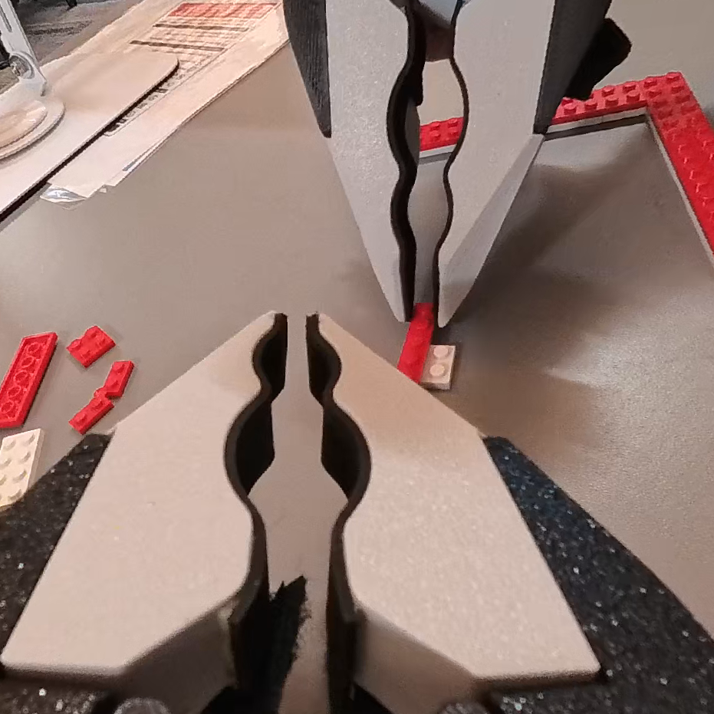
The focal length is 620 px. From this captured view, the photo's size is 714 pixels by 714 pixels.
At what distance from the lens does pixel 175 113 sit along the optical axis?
1.280 ft

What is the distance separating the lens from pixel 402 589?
0.237 feet

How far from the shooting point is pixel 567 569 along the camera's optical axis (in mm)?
77

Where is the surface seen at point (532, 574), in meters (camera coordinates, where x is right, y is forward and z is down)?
(0.021, 0.076, 0.026)

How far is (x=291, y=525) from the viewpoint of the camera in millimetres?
180

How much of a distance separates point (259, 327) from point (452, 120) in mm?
206

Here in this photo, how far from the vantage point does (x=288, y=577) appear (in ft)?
0.555

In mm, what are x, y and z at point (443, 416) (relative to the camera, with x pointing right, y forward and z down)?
(13, 102, 10)

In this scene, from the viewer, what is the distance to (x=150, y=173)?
0.346m

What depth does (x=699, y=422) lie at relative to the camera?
17.7 cm

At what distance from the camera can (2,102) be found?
1.528 ft

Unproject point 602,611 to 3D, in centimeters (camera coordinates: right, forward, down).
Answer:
(2.7, 7.2, 2.9)

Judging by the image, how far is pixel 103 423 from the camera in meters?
0.224
